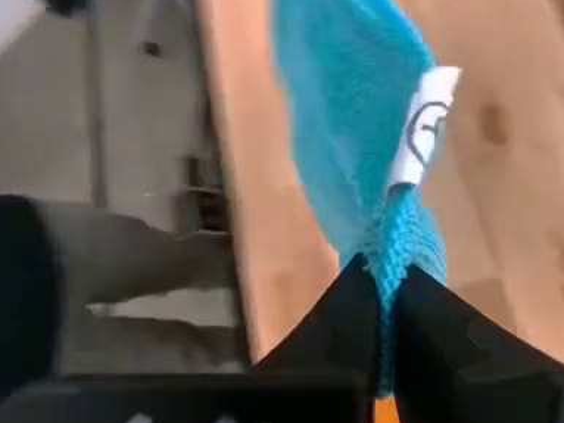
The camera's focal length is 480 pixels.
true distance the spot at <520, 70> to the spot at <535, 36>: 2.5 cm
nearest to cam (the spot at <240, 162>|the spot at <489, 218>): the spot at <489, 218>
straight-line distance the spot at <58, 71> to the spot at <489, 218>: 259.9 cm
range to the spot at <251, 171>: 45.5 cm
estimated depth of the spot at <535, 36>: 30.2 cm
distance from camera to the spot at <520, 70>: 30.6 cm
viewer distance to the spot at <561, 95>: 28.7 cm
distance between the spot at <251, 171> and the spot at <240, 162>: 1.7 cm
